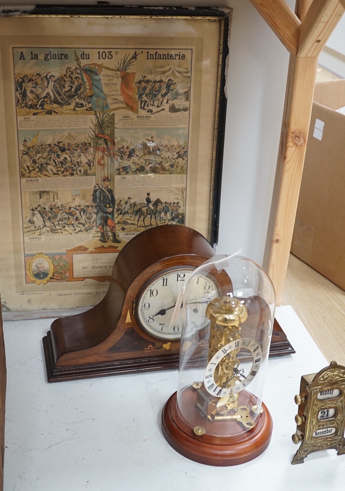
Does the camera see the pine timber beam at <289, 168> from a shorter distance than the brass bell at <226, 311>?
No

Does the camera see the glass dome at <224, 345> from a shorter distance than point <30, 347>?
Yes

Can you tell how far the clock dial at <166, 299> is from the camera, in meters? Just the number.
1.230

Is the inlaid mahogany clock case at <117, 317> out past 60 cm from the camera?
Yes

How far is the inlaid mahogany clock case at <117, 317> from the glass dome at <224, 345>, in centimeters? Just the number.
19.8

